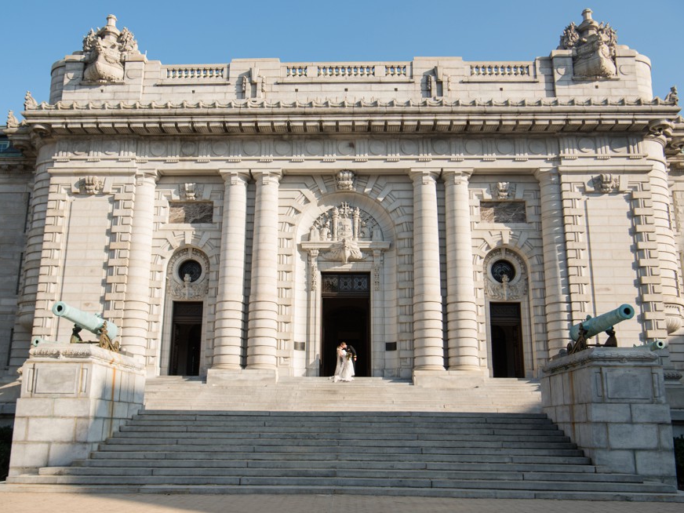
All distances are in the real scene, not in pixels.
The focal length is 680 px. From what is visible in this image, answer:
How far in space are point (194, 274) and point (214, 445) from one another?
543 inches

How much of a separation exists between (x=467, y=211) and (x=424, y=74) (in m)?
7.50

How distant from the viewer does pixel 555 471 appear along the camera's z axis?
18.1 meters

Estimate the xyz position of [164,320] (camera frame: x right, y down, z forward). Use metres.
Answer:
(-8.36, 3.01, 31.94)

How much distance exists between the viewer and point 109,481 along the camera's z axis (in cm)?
1763

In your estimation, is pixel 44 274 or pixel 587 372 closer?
pixel 587 372

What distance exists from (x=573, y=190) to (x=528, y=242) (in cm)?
319

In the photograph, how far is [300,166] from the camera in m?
32.4

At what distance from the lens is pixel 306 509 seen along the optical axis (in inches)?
562

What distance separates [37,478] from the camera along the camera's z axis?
59.6ft

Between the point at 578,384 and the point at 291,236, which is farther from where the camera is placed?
the point at 291,236

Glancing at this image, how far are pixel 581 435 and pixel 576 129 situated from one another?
17.2m

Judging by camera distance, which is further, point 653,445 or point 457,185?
point 457,185

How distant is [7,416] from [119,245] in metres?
9.02

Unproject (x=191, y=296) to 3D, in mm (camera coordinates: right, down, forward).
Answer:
(-7116, 1914, 32150)

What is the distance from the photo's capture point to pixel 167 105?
105 ft

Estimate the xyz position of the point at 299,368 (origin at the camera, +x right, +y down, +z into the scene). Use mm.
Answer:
(-1978, 5169, 31366)

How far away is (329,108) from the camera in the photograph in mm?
31580

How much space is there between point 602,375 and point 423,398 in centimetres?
943

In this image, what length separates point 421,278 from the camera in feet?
101

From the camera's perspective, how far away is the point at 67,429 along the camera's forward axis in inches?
760
